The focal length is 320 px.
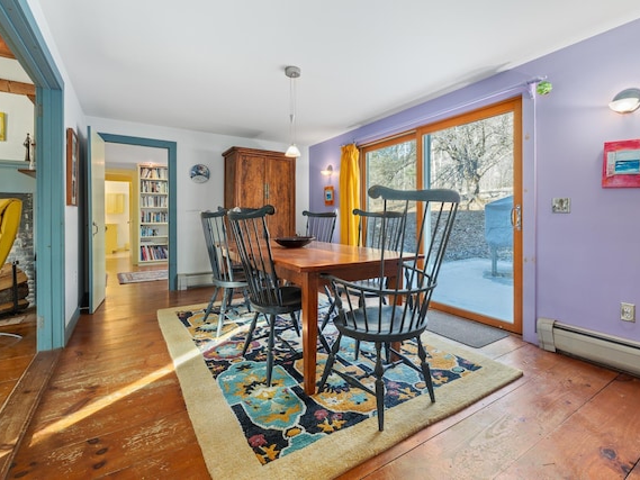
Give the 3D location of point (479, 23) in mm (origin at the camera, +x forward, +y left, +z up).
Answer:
(2074, -1034, 1404)

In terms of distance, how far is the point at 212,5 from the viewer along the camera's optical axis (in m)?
1.93

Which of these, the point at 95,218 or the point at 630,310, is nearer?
the point at 630,310

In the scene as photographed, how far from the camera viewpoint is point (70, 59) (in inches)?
101

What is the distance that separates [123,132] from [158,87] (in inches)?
58.6

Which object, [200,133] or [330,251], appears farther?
[200,133]

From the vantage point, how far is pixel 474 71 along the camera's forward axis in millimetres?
2740

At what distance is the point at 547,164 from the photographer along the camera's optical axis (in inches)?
96.0

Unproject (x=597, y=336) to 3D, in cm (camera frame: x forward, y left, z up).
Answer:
(215, -187, -65)

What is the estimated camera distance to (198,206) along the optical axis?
15.5 feet

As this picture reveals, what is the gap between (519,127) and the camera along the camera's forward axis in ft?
8.80

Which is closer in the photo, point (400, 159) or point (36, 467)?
point (36, 467)

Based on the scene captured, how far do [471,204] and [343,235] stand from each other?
1.83 metres

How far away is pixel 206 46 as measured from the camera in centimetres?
238

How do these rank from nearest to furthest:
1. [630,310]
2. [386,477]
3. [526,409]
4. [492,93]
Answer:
[386,477], [526,409], [630,310], [492,93]

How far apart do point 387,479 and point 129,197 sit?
887 cm

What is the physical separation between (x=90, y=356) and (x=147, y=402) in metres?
0.89

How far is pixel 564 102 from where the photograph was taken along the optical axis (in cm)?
233

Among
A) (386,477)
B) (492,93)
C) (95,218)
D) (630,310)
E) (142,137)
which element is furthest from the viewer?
(142,137)

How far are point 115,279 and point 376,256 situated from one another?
497cm

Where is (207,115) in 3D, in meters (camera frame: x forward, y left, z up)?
(3.92, 1.37, 1.52)

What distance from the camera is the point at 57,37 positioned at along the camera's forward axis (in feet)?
7.45

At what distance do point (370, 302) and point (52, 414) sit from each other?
2.27 metres
